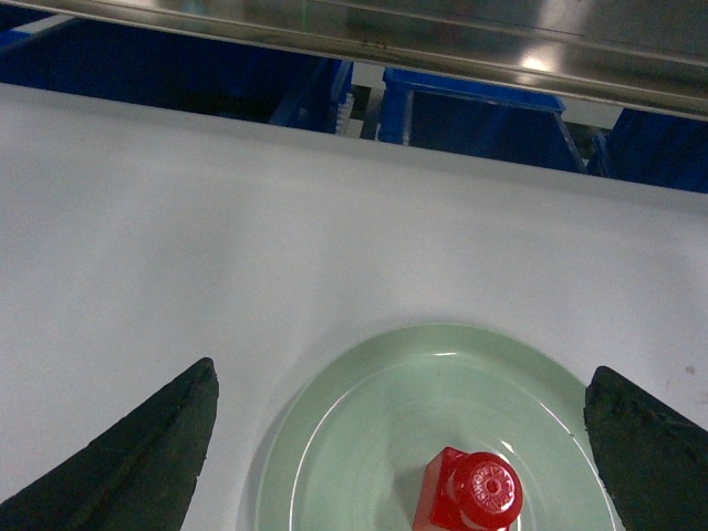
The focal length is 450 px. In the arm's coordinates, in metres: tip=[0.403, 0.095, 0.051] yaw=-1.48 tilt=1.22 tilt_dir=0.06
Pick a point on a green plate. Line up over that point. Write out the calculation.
Green plate: pixel (416, 392)
Where the gripper would land: (359, 502)
Error right in the image ~ 0.028 m
Error up in the image ~ 0.053 m
Image right, in the arm's axes = (cos(yaw), sin(yaw)) = (cos(-1.48), sin(-1.48)) = (0.091, -0.996)
Image up, in the arm's axes = (-sin(yaw), cos(yaw)) = (0.996, 0.091)
Move = error right * image right + error up * image up = 0.028 * (0.091, -0.996) + 0.053 * (0.996, 0.091) = (0.055, -0.023) m
Target = tip + move = (0.403, 0.095) + (0.055, -0.023) = (0.458, 0.072) m
Length of the move = sqrt(0.055**2 + (-0.023)**2) = 0.060 m
Lined up to begin with (within 0.02 m)? 0.060 >= 0.02, so no
